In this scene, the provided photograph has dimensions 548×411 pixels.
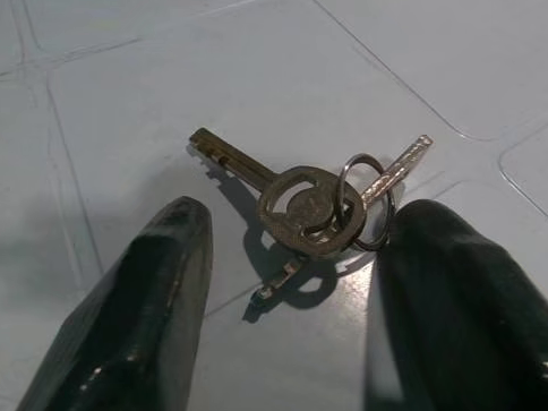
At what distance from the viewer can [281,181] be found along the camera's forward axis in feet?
0.35

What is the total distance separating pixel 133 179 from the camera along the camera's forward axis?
0.12 m

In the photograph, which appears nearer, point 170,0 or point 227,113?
point 227,113

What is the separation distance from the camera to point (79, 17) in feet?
0.57

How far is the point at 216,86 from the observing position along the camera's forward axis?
5.89 inches

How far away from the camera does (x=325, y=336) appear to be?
99 mm

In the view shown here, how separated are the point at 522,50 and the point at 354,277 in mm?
128

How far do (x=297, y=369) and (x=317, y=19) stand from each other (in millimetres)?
137

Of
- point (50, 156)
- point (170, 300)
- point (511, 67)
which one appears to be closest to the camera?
point (170, 300)

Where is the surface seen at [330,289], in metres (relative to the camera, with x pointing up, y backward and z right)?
(-0.019, -0.105, 0.013)

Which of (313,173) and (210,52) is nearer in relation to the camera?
(313,173)

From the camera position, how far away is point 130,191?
121 millimetres

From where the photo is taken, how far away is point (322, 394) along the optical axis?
0.300 feet

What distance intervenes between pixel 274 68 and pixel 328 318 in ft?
0.30

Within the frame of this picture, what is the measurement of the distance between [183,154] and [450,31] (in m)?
0.12

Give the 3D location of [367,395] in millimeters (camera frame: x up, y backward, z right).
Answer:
(-38, -91, 18)

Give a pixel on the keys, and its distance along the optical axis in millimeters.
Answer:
(313,206), 103 millimeters

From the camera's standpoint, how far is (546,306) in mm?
66
